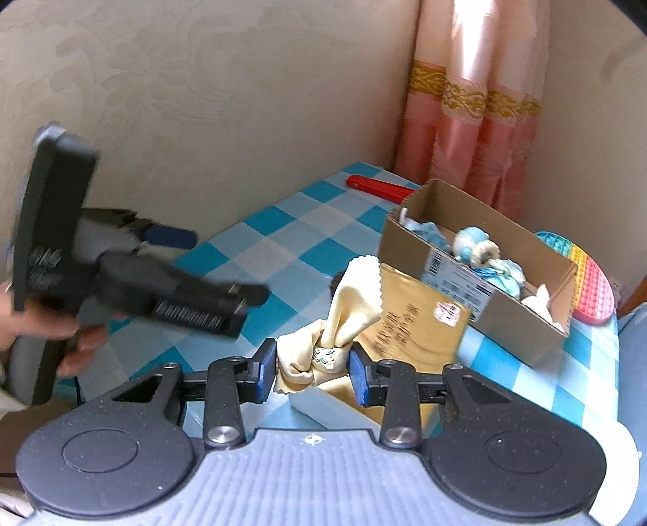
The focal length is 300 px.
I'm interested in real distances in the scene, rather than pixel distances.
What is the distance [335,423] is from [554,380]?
256mm

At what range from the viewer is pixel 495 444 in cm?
4.7

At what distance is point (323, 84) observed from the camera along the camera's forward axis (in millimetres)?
370

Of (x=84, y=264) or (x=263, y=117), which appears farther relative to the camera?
(x=263, y=117)

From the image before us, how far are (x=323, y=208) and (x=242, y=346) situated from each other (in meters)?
0.244

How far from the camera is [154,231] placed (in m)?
0.230

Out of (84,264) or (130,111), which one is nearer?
(84,264)

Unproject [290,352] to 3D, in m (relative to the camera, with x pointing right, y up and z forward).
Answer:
(-0.010, -0.032, 0.126)

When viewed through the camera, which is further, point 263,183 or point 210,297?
point 263,183

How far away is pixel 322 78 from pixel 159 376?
42.6 centimetres

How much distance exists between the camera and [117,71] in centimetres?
17.0

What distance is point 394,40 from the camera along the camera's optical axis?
16.42 inches

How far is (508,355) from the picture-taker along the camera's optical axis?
0.264m

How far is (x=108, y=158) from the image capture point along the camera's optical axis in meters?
0.214

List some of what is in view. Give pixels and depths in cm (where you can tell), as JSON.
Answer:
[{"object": "rainbow pop mat", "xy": [586, 283]}, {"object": "gold tissue pack", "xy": [412, 323], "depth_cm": 21.5}, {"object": "knotted yellow cloth", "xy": [335, 323], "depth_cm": 12.8}, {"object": "open cardboard box", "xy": [509, 307], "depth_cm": 23.9}]

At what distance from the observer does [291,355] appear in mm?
125

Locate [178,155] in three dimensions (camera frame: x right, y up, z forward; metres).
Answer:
(-0.142, 0.127, 0.275)

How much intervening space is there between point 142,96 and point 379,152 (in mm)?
499
